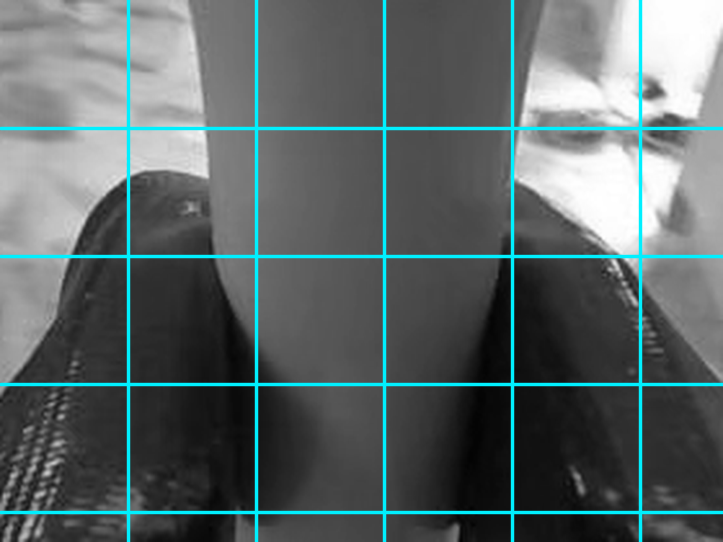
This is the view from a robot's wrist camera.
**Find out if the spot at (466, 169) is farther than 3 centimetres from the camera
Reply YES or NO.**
YES

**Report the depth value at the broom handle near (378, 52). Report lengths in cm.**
5.9 centimetres

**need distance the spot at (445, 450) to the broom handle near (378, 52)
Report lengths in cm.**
3.5 centimetres

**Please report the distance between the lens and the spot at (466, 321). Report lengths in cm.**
7.4 centimetres

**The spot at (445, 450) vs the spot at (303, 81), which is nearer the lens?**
the spot at (303, 81)

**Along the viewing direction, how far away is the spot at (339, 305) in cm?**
7.0 centimetres

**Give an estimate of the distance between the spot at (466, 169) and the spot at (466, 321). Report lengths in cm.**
1.3 centimetres

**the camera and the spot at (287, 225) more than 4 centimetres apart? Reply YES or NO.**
YES

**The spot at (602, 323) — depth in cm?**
7.2 centimetres

